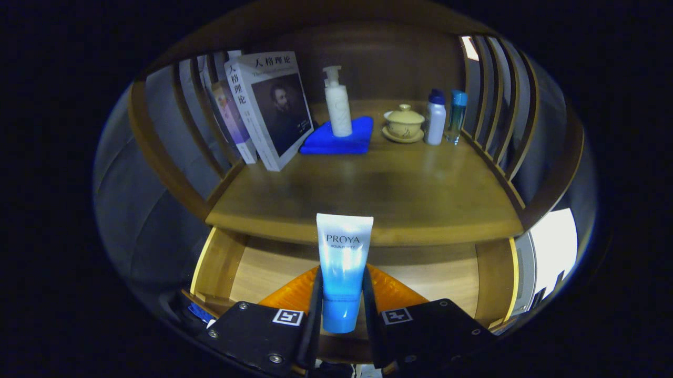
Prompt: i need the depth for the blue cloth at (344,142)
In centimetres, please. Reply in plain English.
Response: From where the picture was taken, the blue cloth at (344,142) is about 31.0 cm away.

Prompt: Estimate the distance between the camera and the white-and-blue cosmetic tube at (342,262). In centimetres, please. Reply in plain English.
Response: The range from the camera to the white-and-blue cosmetic tube at (342,262) is 11.6 cm.

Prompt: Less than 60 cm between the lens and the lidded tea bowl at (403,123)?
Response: Yes

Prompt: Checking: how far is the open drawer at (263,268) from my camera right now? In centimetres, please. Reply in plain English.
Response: By my estimate, the open drawer at (263,268) is 28.8 cm from the camera.

